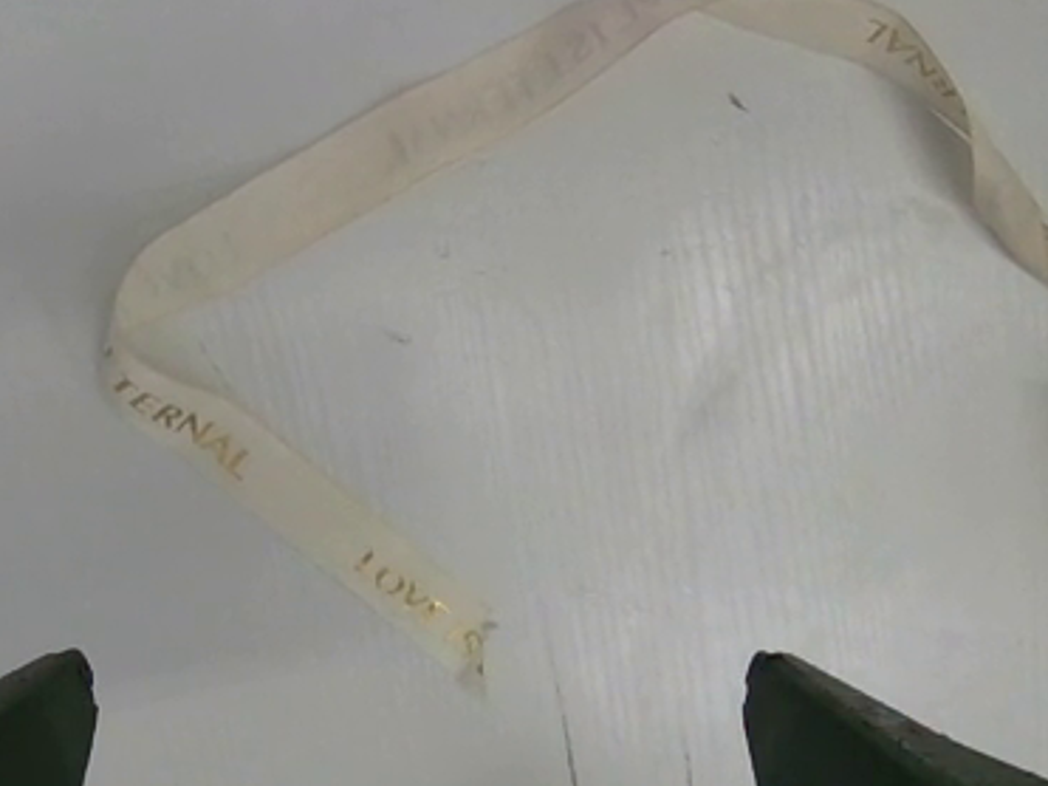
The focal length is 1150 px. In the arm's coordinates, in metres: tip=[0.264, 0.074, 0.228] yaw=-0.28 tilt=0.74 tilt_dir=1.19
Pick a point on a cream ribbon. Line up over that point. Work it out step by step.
Cream ribbon: at (467, 108)
Spot straight below the gripper: (376, 498)
Error right in the picture ≈ 0.028 m
Error up in the picture ≈ 0.119 m
Picture right, in the arm's axes = (cos(yaw), sin(yaw)) = (cos(-0.28), sin(-0.28)) = (0.961, -0.276)
Picture up, in the arm's axes = (-sin(yaw), cos(yaw)) = (0.276, 0.961)
Move = error right * picture right + error up * picture up = 0.028 * (0.961, -0.276) + 0.119 * (0.276, 0.961) = (0.060, 0.107) m
Target = tip + move = (0.264, 0.074) + (0.060, 0.107) = (0.324, 0.181) m
Length of the move = sqrt(0.060^2 + 0.107^2) = 0.123 m
Lined up already (within 0.02 m)? 0.123 >= 0.02, so no
